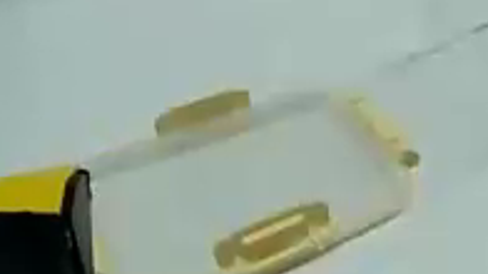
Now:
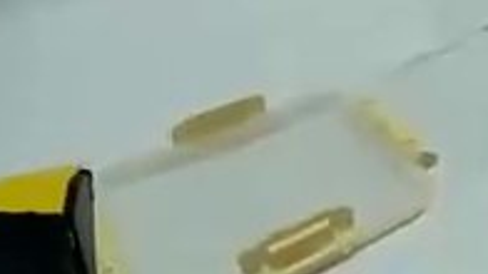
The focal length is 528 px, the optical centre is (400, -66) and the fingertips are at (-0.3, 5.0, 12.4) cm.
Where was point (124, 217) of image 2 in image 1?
[108, 206]
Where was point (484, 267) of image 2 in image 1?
[463, 268]
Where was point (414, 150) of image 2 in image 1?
[398, 149]
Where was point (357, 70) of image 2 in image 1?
[350, 66]
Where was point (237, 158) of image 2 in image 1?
[222, 150]
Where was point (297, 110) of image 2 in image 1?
[283, 107]
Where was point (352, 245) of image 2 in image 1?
[327, 241]
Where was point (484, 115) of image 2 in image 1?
[472, 115]
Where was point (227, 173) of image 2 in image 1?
[211, 165]
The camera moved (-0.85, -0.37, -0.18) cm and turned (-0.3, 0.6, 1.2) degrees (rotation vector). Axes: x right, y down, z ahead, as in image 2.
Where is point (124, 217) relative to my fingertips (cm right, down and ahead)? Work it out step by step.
In image 1: (108, 206)
Lens distortion: too large to triangulate
Depth: about 22.6 cm
Right of the camera: about -14.8 cm
Down from the camera: about 15.2 cm
Offset = (right, down, depth) - fingertips = (-14.8, 15.2, 22.6) - (-0.3, 5.0, 12.4) = (-14.5, 10.2, 10.2) cm
If I closed now, would that point be between the fingertips? no
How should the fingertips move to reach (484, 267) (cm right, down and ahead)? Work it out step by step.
In image 1: (463, 268)
Lens distortion: too large to triangulate
Depth: about 22.2 cm
Right of the camera: about 4.2 cm
Down from the camera: about 16.5 cm
Offset = (right, down, depth) - fingertips = (4.2, 16.5, 22.2) - (-0.3, 5.0, 12.4) = (4.5, 11.5, 9.8) cm
If I closed now, would that point be between the fingertips? no
